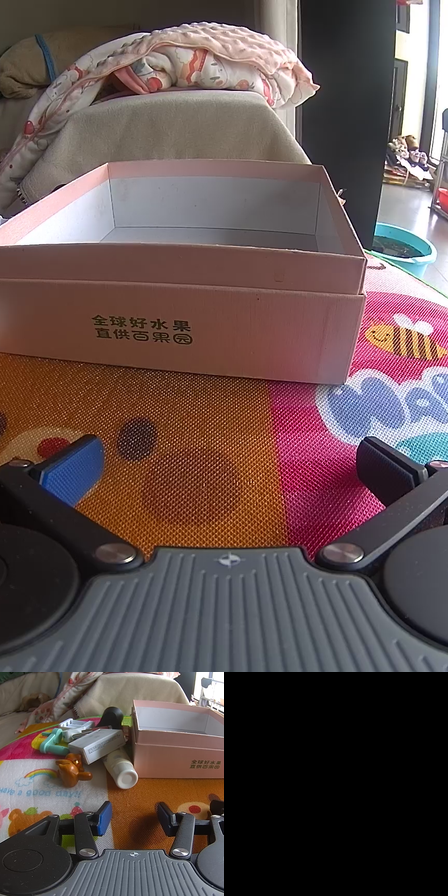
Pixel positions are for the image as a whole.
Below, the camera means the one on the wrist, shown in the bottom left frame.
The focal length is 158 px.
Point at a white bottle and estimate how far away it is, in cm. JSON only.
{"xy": [121, 769], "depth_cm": 18.1}
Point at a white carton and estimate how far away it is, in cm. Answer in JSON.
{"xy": [97, 745], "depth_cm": 20.6}
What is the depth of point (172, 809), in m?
0.170
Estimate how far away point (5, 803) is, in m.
0.145
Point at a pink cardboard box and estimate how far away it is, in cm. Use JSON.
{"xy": [194, 757], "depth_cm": 19.6}
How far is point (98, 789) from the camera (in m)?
0.190
